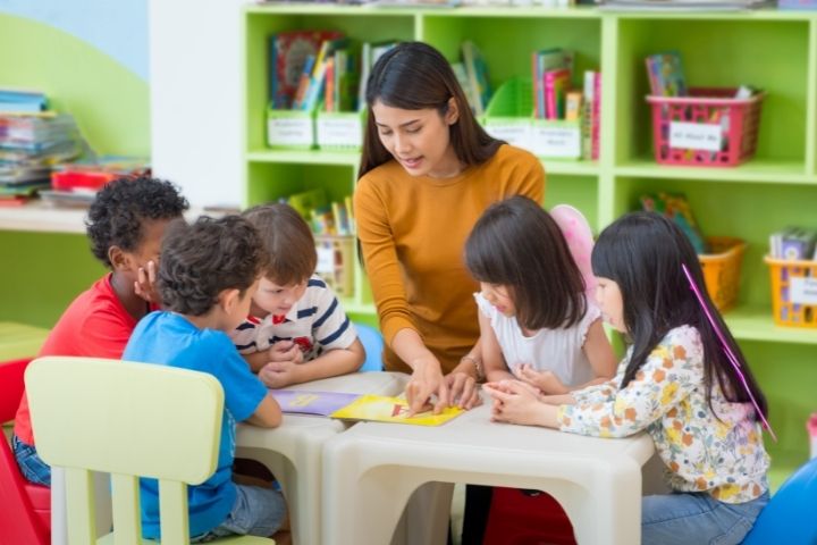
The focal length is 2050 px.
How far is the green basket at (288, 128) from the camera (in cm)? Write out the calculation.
Edges: (265, 128), (315, 128)
True span: about 14.5 cm
Span in the image = 315 - 265 = 50 px
Distance from the camera = focal length * true span / span in the image = 2050 * 14.5 / 50 = 594.5 cm
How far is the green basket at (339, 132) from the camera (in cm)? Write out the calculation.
Edges: (315, 130), (363, 130)
True span: about 13.9 cm
Span in the image = 363 - 315 = 48 px
Distance from the camera = focal length * true span / span in the image = 2050 * 13.9 / 48 = 593.6 cm
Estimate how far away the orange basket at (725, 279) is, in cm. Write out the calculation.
Edges: (734, 237), (722, 313)
True span: about 21.3 cm
Span in the image = sqrt((734 - 722)^2 + (313 - 237)^2) = 77 px
Distance from the camera = focal length * true span / span in the image = 2050 * 21.3 / 77 = 567.1 cm
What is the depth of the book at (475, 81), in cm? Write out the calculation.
Edges: (465, 41), (481, 114)
True span: about 21.5 cm
Span in the image = sqrt((481 - 465)^2 + (114 - 41)^2) = 75 px
Distance from the camera = focal length * true span / span in the image = 2050 * 21.5 / 75 = 587.7 cm
